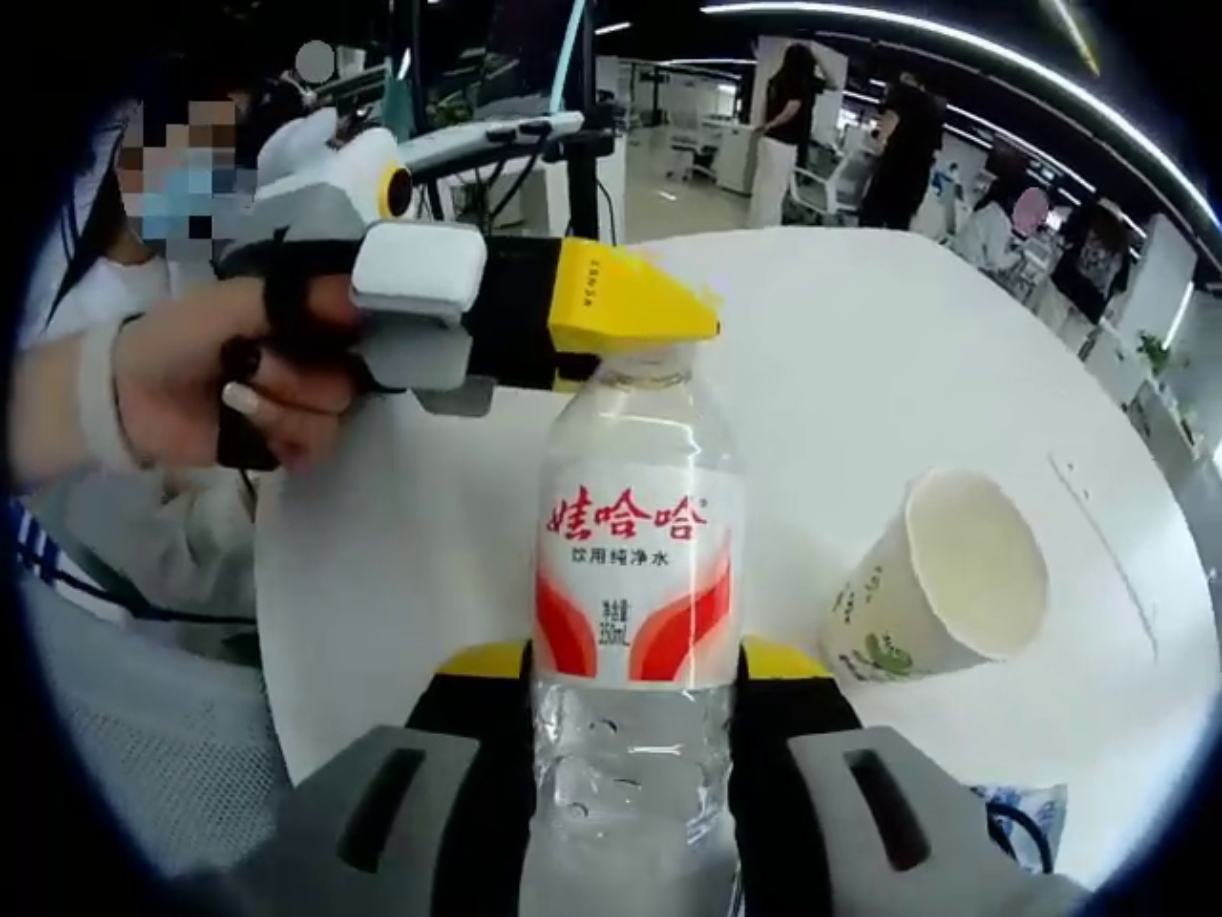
From the camera's view, does the paper cup located at 948,597 sit to the right or to the left of the red-and-white label located at 638,539?

right

Is the width of the red-and-white label located at 638,539 shorter than 0.098 meters?

yes

